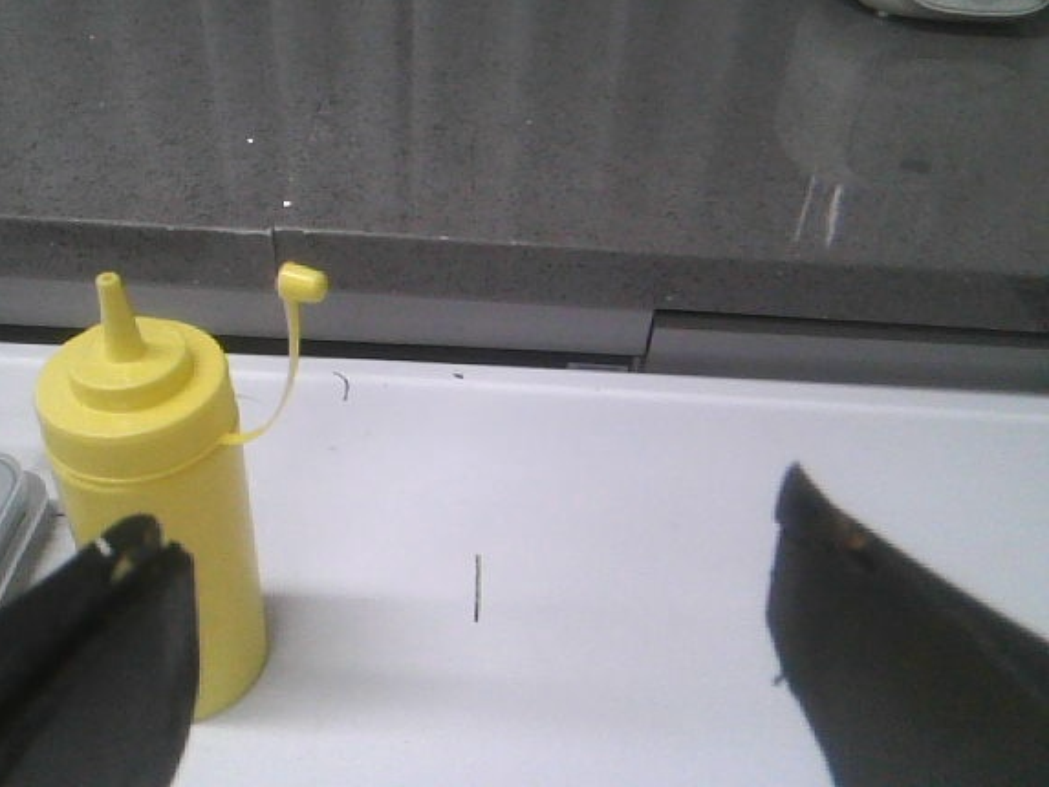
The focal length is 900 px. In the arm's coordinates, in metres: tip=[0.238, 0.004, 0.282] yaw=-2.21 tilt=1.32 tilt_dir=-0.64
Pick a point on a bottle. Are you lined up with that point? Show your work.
Bottle: pixel (136, 398)
Going straight down, the gripper lands: below the picture
Offset right in the picture ~ -0.102 m
Offset up in the picture ~ 0.137 m
Picture right, in the arm's axes = (cos(yaw), sin(yaw)) = (cos(-2.21), sin(-2.21)) = (-0.597, -0.803)
Picture up, in the arm's axes = (-sin(yaw), cos(yaw)) = (0.803, -0.597)
Move = offset right * picture right + offset up * picture up = -0.102 * (-0.597, -0.803) + 0.137 * (0.803, -0.597) = (0.171, 0.000) m
Goal = tip + move = (0.238, 0.004) + (0.171, 0.000) = (0.409, 0.004) m
Distance to move = sqrt(0.171**2 + 0.000**2) = 0.171 m
Lined up (within 0.02 m)? 0.171 >= 0.02, so no
